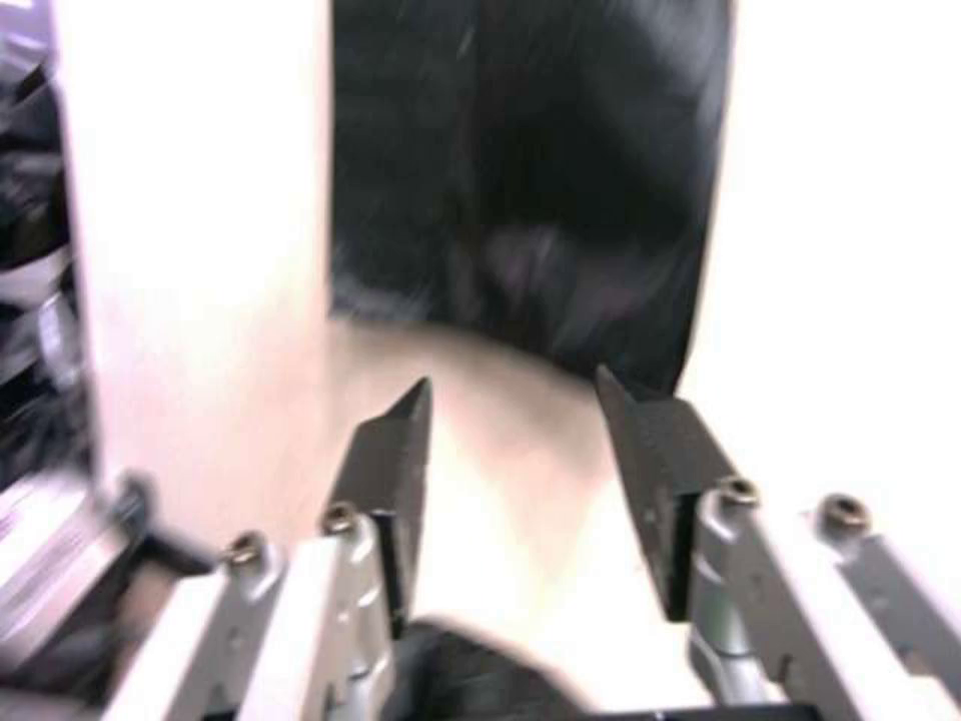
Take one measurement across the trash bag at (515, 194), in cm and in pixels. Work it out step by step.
Real size ~ 30.1 cm
Endpoints: (334, 193), (712, 196)
Size in pixels = sqrt((712 - 334)**2 + (196 - 193)**2) = 378 px
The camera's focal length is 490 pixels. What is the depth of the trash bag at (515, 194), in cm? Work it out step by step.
Depth = focal length * real size / size in pixels = 490 * 30.1 / 378 = 39.0 cm
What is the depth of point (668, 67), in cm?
31.5
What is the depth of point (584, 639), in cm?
51.9
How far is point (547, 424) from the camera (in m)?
0.48
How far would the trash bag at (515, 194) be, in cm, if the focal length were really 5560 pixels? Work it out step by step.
Depth = focal length * real size / size in pixels = 5560 * 30.1 / 378 = 442.7 cm
